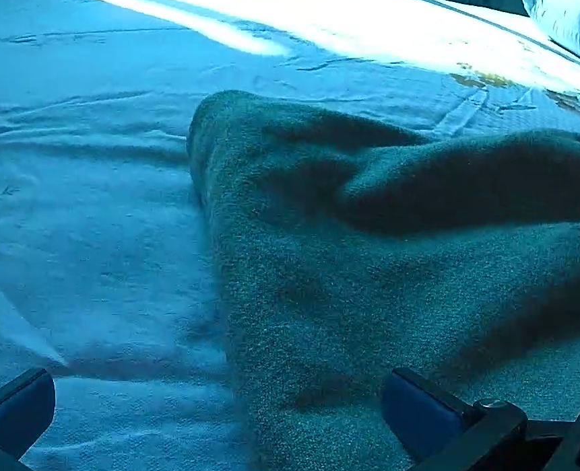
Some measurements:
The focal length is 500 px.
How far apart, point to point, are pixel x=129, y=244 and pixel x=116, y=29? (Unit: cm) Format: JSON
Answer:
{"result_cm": 38.5}
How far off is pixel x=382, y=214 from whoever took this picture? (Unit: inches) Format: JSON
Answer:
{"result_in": 7.9}
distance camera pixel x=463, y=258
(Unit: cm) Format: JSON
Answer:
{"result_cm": 19.1}
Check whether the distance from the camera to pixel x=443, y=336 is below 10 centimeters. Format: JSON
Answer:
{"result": false}
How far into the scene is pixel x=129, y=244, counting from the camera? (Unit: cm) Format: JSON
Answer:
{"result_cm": 21.8}
